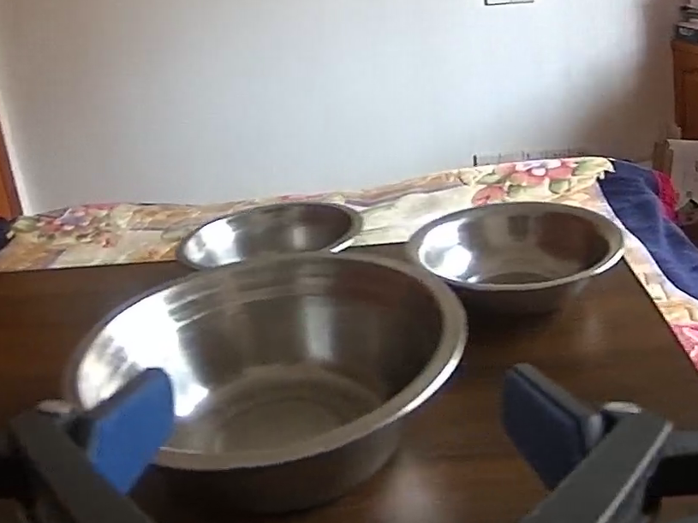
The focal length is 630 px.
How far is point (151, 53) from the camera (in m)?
2.15
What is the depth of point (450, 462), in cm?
25.6
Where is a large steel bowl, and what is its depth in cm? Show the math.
Pixel: (274, 228)
Edge pixels: (179, 244), (361, 220)
Size in the image = sqrt((361 - 179)^2 + (244 - 220)^2) = 184 px
Physical size: about 13.1 cm
Depth = focal length * physical size / size in the image = 630 * 13.1 / 184 = 44.9 cm
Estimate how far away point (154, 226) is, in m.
1.44
